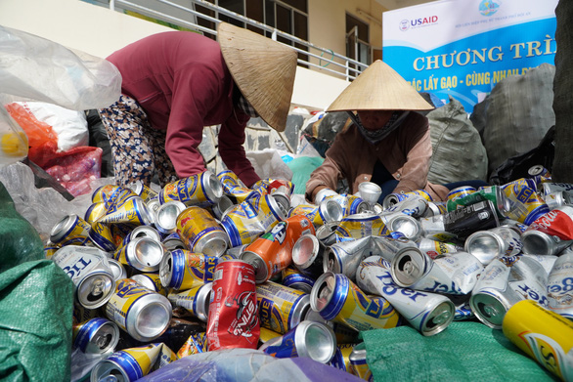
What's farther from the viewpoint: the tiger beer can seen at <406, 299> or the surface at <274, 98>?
Looks like the surface at <274, 98>.
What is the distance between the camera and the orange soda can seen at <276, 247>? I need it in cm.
Maybe 75.3 cm.
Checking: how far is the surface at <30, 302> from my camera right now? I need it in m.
Maybe 0.607 m.
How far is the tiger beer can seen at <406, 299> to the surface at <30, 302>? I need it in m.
Best guess: 0.436 m.
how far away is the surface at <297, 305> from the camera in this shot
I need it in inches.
It's roughly 27.2 in from the lens.
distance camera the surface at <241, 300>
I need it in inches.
Somewhere near 26.4 in.
